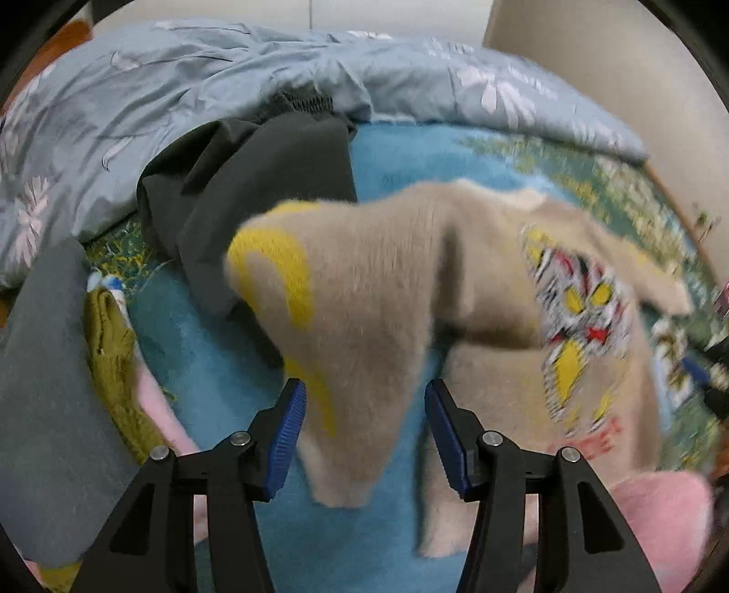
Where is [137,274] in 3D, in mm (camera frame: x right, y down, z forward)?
(-258, -45, 243)

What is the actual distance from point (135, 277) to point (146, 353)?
0.10 m

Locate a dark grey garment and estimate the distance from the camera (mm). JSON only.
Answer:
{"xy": [255, 182], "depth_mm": 192}

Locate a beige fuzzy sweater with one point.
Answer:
(492, 365)

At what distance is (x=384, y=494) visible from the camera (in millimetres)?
170

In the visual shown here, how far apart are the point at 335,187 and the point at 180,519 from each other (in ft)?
0.76

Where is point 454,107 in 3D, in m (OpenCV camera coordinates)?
(0.160, -0.360, 0.372)

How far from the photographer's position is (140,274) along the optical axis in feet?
0.80

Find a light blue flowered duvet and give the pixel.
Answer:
(182,92)

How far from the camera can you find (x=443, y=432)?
3.41 inches

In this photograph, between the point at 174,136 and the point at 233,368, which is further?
the point at 174,136

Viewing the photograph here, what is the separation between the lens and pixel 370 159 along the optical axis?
1.068 feet

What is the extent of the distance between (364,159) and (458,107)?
0.770ft

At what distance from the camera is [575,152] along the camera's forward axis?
1.323 feet

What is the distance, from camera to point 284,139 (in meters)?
0.19

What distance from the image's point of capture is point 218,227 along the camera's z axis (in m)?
0.19

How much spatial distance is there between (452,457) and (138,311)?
12.03 inches

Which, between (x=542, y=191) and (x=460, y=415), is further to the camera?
(x=542, y=191)

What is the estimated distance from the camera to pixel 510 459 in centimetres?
6.2

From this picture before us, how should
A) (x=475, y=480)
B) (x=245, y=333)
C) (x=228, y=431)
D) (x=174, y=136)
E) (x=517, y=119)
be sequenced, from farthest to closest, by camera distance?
(x=517, y=119), (x=174, y=136), (x=245, y=333), (x=228, y=431), (x=475, y=480)
